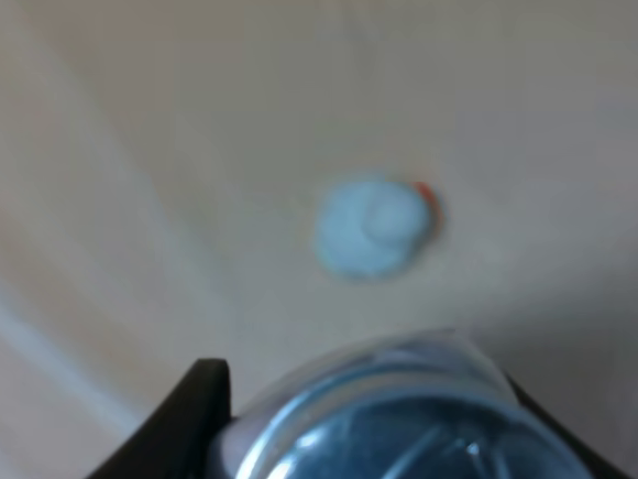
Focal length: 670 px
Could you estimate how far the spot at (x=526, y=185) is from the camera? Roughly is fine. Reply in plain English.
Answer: The camera is separated from the spot at (x=526, y=185) by 32cm.
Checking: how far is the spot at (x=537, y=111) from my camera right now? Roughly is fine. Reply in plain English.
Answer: The z-distance from the camera to the spot at (x=537, y=111) is 32cm.
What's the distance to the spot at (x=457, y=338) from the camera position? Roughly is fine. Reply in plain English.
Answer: The spot at (x=457, y=338) sits 32cm from the camera.
